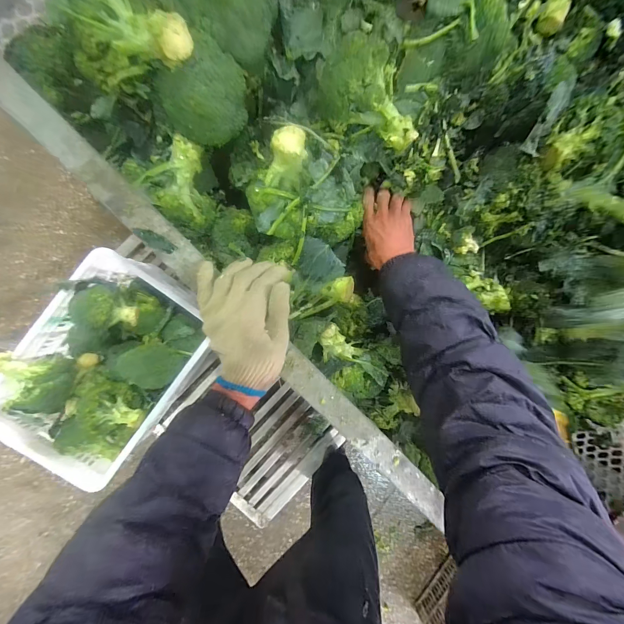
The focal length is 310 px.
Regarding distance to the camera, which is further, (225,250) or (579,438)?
(579,438)

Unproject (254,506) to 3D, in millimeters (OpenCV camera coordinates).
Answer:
(-195, 666, 1056)

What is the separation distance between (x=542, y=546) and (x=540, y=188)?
1.576ft

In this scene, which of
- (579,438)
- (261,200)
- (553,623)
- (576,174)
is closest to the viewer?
(553,623)

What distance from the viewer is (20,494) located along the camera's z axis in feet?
3.636

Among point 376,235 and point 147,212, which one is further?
point 376,235

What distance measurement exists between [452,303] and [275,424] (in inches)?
34.63

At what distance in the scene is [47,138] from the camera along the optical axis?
33.5 cm

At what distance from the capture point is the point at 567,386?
600 mm

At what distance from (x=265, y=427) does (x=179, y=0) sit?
1.054 m

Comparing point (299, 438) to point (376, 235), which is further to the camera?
point (299, 438)

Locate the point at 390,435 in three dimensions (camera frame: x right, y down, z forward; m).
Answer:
(0.145, 0.228, 0.568)

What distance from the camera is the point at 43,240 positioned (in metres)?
1.079

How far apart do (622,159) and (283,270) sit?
1.847 ft

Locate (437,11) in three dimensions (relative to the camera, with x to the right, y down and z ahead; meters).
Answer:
(0.161, -0.386, 0.396)

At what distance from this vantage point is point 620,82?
514mm

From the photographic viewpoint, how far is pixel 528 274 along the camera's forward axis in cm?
58.7

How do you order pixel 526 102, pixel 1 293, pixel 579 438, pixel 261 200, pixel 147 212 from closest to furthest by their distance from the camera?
pixel 147 212, pixel 261 200, pixel 526 102, pixel 579 438, pixel 1 293

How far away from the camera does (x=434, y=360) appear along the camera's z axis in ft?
1.157

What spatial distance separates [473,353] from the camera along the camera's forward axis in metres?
0.330

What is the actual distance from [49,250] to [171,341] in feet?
2.193

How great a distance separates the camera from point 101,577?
24.6 centimetres

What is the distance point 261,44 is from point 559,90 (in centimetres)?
40.9
